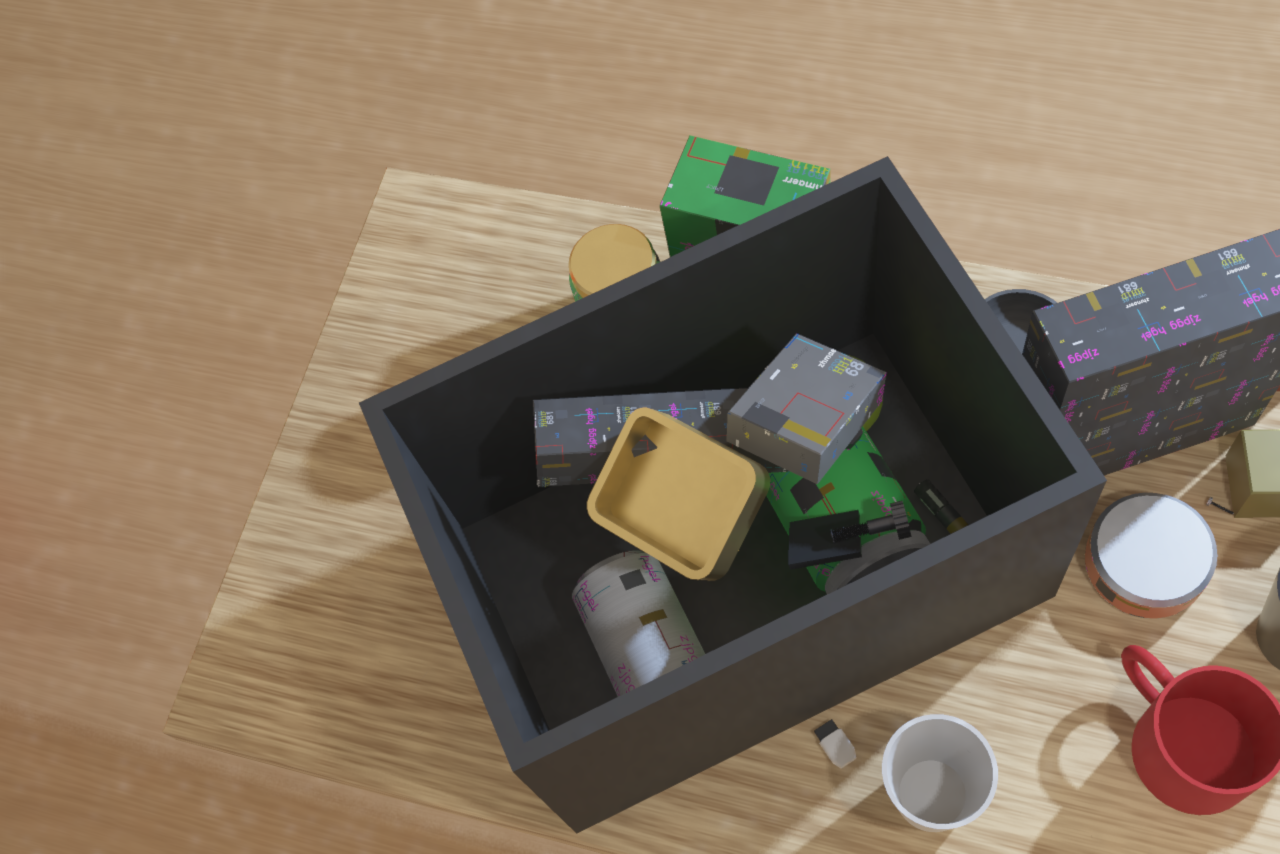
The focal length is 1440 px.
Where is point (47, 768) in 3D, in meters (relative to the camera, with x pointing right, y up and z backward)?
(-0.757, -0.436, -1.840)

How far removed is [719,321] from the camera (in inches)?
39.77

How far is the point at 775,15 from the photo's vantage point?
2.194m

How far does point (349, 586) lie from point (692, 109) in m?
1.231

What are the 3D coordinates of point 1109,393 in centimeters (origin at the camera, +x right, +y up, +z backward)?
(30.1, 2.1, -92.3)

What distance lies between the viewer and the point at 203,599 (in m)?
1.911

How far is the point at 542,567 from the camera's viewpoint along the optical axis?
108.9 centimetres

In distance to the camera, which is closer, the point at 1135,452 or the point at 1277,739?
the point at 1277,739

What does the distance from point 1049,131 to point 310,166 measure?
1091 millimetres

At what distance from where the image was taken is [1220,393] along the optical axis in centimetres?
98.5

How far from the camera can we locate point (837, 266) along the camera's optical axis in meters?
1.018

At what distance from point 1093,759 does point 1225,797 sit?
100 millimetres

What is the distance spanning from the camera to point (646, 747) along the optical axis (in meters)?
0.891

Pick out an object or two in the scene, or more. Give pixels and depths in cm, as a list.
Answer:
- tile [819,540]: 93.3 cm
- can [1150,555]: 100.2 cm

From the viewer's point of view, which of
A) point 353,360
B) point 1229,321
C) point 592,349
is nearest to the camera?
point 1229,321

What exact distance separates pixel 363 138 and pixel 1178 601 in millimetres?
1546

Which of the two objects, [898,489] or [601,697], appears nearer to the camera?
[898,489]

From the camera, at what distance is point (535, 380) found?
968mm
